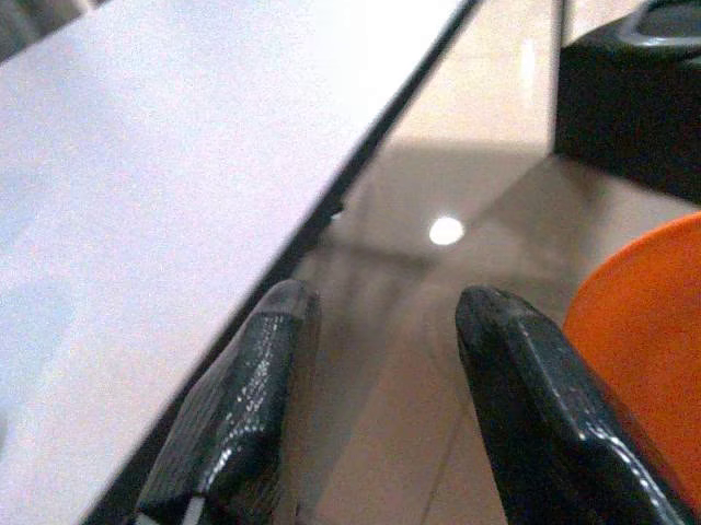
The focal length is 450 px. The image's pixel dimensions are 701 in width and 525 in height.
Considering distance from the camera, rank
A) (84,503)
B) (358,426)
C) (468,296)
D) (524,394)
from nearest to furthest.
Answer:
(524,394) < (468,296) < (84,503) < (358,426)

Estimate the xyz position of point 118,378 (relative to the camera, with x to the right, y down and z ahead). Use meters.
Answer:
(-0.082, 0.041, 0.155)

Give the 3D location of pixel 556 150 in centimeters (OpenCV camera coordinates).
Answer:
(52.1, -28.2, 113.4)

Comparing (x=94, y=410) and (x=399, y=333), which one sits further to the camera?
(x=399, y=333)

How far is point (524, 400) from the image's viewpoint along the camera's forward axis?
6.5 centimetres

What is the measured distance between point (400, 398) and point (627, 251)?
0.690m

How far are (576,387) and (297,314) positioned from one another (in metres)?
0.044

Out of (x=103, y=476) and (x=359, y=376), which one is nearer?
(x=103, y=476)

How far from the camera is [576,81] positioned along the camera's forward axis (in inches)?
39.17

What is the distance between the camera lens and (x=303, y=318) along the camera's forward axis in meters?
0.076

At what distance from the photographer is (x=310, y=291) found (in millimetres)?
89

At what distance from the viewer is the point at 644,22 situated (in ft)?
2.887

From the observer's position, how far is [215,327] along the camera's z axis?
0.157 meters

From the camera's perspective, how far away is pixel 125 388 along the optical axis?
5.95 inches

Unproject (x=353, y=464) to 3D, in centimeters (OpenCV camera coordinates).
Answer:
(0.0, 37.8, 82.4)

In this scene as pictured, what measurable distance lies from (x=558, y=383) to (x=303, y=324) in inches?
1.57

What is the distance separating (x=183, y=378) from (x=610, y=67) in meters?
1.057

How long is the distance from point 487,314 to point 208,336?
0.351 ft

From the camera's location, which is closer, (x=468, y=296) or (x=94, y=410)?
(x=468, y=296)

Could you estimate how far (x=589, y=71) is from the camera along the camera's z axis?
0.951 meters

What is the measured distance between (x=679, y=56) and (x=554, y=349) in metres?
1.016

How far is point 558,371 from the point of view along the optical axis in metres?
0.064

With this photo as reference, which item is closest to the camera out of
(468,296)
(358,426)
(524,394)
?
(524,394)
